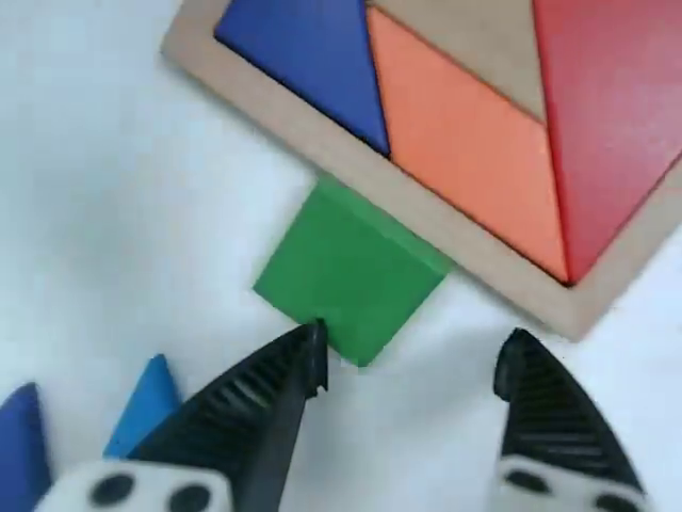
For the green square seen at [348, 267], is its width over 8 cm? No.
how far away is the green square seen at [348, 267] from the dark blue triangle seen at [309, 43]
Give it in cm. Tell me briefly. About 5.3 cm apart.
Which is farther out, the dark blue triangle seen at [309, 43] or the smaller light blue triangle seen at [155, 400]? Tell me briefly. That's the smaller light blue triangle.
